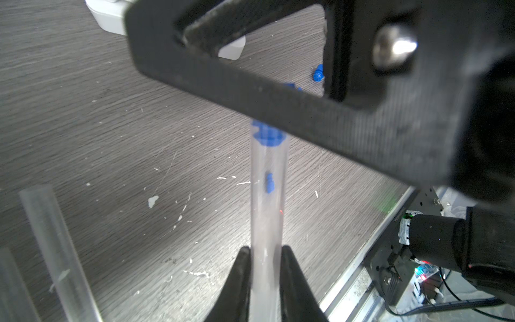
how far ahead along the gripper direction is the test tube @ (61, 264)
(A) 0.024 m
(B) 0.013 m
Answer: A
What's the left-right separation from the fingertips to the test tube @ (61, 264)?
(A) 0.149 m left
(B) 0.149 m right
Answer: A
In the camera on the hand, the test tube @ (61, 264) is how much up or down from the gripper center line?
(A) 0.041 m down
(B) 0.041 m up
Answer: A
